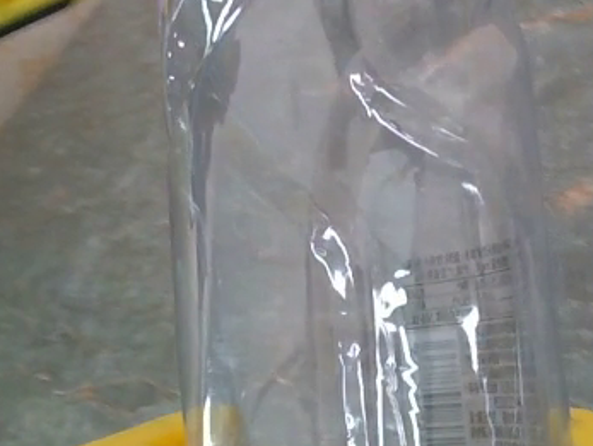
Prompt: Measure the surface at 35,337 to the surface at 358,132, straight line.
1. 16 inches
2. 9 inches
3. 5 inches
Response: 1.

Prompt: Measure the surface at 320,328 to the surface at 542,2, straight line.
1. 6 inches
2. 20 inches
3. 11 inches
Response: 3.

Prompt: Measure the surface at 585,219 to the surface at 219,74, straight line.
1. 12 inches
2. 8 inches
3. 5 inches
4. 19 inches
Response: 2.

